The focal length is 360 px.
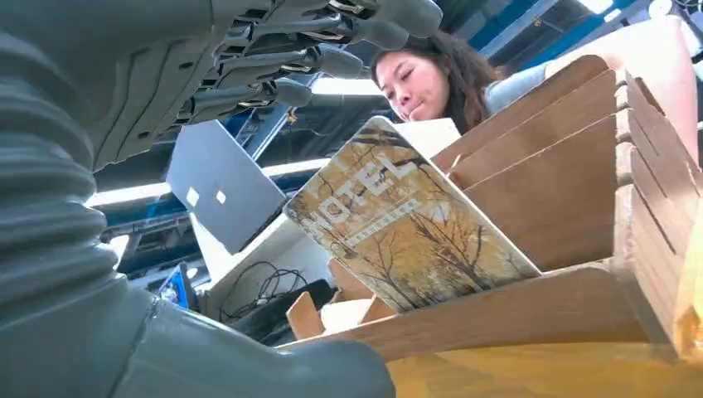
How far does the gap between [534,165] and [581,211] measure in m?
0.02

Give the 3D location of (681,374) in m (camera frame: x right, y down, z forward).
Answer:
(0.058, 0.031, 0.063)

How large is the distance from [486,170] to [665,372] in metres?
0.14

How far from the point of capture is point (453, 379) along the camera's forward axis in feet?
0.32

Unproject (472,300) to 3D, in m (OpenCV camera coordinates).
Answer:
(0.031, 0.025, 0.090)

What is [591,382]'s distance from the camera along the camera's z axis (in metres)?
0.07

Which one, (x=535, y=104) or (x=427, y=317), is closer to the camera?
(x=427, y=317)

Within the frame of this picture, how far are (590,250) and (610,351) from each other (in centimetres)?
7.2

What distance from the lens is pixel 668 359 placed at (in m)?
0.06

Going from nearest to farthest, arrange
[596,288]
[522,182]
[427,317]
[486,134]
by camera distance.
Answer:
[596,288] < [427,317] < [522,182] < [486,134]

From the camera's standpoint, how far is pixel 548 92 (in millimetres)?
180

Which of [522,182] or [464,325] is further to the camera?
[522,182]

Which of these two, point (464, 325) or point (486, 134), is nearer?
point (464, 325)

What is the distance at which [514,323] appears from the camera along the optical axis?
0.08m

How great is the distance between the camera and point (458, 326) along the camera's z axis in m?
0.10

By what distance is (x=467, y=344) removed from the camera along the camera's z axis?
94 mm

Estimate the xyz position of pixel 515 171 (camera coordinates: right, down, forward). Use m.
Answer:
(0.065, -0.012, 0.142)

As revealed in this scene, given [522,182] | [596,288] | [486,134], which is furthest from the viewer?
[486,134]

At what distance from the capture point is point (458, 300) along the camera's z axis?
0.09m

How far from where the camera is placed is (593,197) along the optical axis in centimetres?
12.8

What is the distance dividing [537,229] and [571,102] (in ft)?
0.21

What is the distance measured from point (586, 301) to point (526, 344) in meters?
0.02
